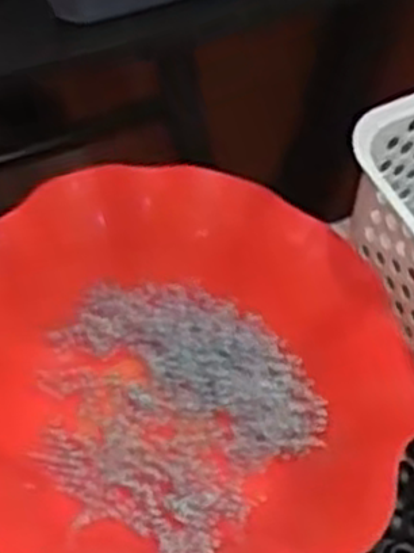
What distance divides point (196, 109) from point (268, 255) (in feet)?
0.731

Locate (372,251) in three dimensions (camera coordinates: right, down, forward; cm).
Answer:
(8.6, -1.2, 54.1)

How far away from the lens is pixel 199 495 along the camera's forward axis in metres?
0.499

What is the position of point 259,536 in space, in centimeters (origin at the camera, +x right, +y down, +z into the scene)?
(2.4, 12.1, 47.2)

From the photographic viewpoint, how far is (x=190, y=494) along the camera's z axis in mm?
497

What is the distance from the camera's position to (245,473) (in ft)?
1.685

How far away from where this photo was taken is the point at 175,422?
0.526 m

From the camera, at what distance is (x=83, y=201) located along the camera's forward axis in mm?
555

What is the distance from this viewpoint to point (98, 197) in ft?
1.819

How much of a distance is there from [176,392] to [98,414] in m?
0.043

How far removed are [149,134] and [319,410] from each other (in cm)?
31.1

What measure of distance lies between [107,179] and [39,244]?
0.052 m

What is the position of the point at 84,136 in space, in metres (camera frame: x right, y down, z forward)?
(-0.086, -0.098, 0.736)

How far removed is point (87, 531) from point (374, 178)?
0.722ft

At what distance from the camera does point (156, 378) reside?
536 mm

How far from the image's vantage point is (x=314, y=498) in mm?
474

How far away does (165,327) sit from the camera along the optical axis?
54.5 centimetres

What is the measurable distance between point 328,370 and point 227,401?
0.054 meters
